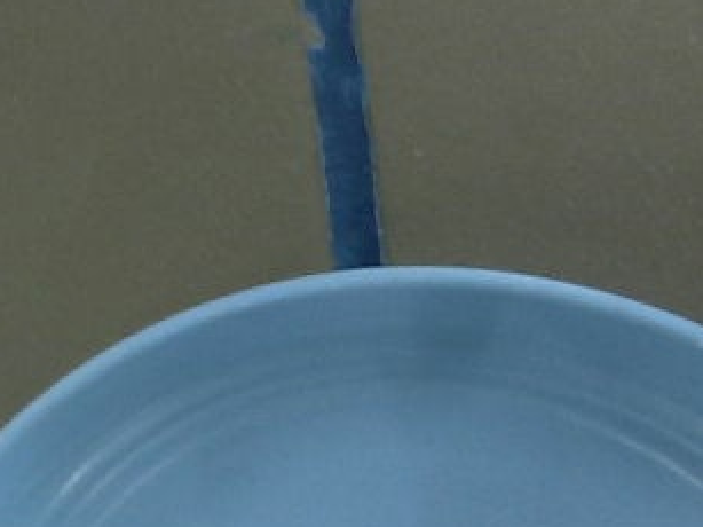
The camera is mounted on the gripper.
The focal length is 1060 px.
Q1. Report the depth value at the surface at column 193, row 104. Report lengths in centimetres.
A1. Roughly 19.8 centimetres from the viewpoint.

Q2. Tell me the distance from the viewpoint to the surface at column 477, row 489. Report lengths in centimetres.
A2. 18.8 centimetres or so.

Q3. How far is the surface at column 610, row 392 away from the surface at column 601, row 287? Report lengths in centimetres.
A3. Roughly 2.1 centimetres in a straight line.

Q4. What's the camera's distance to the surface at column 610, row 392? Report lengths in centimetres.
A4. I'd estimate 17.9 centimetres.

